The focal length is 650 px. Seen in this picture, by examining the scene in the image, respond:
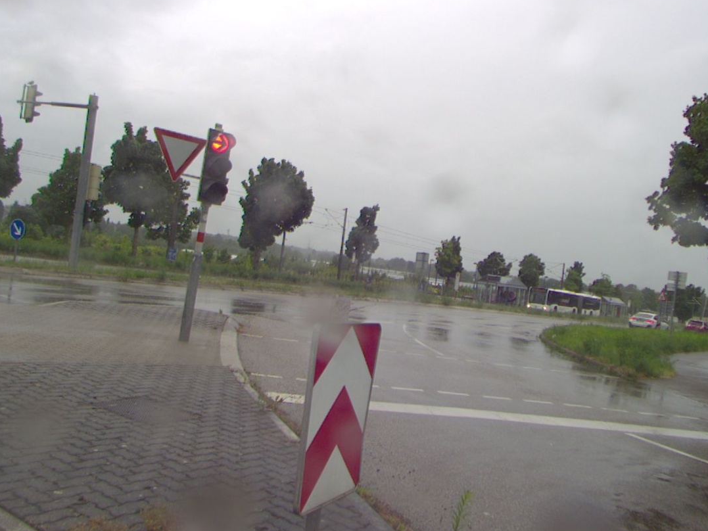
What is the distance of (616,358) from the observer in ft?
54.9

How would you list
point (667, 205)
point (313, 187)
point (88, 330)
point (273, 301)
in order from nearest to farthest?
1. point (88, 330)
2. point (667, 205)
3. point (273, 301)
4. point (313, 187)

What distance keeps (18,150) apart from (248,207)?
16731 millimetres

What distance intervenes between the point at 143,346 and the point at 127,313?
3369 mm

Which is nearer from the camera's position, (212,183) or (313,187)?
(212,183)

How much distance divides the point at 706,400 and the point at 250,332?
9.43 metres

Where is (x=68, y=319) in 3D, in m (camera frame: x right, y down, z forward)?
(-4.77, 0.88, 11.05)

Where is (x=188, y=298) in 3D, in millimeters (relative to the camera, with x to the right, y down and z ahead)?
(-4824, 931, 19125)

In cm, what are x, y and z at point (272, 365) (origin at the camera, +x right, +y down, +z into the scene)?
(-121, 143, 968)

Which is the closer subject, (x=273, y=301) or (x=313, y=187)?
(x=273, y=301)

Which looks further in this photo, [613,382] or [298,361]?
[613,382]

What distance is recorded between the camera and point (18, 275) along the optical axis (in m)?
19.1

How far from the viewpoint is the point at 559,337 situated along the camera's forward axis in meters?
21.8

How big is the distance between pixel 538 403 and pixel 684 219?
44.4 ft

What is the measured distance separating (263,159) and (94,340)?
43.5 metres

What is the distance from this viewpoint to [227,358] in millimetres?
9586

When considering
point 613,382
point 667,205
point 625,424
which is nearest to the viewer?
point 625,424

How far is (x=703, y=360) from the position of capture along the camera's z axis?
79.8ft

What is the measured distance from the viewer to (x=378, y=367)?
36.4 ft

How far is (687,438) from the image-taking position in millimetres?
8681

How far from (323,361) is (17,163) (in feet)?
117

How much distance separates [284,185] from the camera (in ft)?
164

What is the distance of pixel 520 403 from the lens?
9466 millimetres
